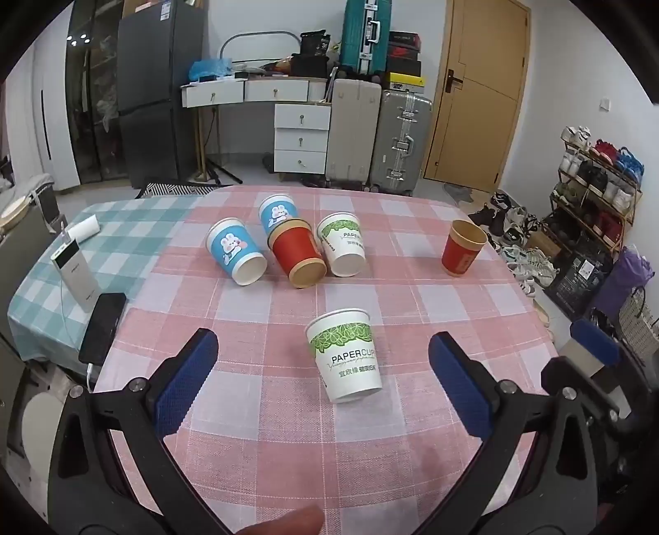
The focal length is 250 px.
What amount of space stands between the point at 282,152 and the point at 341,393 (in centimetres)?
164.0

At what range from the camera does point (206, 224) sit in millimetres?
477

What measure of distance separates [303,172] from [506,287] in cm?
152.7

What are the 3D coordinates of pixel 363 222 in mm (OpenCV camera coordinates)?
(87, -79, 532)

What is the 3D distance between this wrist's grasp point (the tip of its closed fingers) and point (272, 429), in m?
0.168

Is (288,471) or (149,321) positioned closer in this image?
(288,471)

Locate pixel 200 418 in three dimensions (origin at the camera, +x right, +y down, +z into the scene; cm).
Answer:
(-13.0, 16.8, 20.6)

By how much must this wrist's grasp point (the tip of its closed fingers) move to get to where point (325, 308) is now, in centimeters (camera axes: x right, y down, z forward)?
(0.4, 3.2, 21.5)

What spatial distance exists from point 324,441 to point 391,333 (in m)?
0.168

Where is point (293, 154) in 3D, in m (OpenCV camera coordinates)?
(-0.197, -0.708, 1.598)

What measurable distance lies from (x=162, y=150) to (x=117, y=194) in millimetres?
573

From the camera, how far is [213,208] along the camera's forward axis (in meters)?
0.528

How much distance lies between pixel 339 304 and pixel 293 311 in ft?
0.211

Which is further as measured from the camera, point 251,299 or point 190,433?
point 251,299

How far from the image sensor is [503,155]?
2.031 metres

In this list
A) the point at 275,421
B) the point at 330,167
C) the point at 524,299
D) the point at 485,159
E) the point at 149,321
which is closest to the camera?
the point at 275,421

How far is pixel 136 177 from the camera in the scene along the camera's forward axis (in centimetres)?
154.4

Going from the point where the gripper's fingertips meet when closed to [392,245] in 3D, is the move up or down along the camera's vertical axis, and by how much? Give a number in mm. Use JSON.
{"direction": "up", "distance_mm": 63}

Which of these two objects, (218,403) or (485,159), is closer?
(218,403)

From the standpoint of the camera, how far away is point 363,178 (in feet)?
5.585

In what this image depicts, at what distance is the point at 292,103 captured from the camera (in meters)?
1.380

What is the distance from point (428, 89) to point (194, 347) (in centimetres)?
238.7

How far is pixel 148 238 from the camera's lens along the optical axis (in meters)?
0.564

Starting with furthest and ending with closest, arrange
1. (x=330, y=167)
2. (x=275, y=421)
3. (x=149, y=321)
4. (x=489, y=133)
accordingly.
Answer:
(x=489, y=133) → (x=330, y=167) → (x=149, y=321) → (x=275, y=421)

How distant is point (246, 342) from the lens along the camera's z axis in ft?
0.952

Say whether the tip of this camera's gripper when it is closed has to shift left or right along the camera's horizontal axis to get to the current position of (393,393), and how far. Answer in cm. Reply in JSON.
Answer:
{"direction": "right", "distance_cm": 8.1}

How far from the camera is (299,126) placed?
145.9 centimetres
